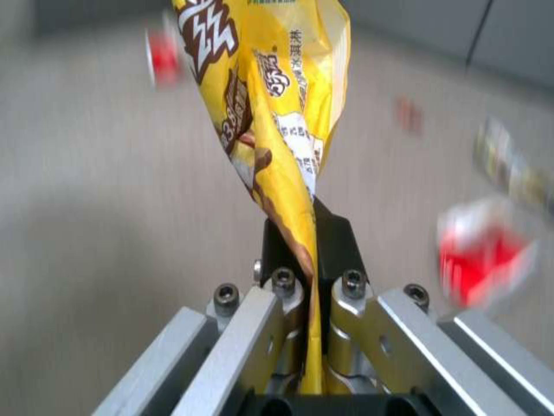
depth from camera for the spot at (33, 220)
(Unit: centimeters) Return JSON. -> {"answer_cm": 43.1}
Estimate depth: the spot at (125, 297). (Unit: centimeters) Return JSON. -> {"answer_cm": 35.2}
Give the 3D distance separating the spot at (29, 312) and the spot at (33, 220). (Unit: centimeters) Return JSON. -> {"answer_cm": 15.6}
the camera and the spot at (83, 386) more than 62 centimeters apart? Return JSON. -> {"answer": false}
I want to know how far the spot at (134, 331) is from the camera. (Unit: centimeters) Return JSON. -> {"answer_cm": 32.3}
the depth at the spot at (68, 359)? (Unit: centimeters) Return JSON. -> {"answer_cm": 29.7}
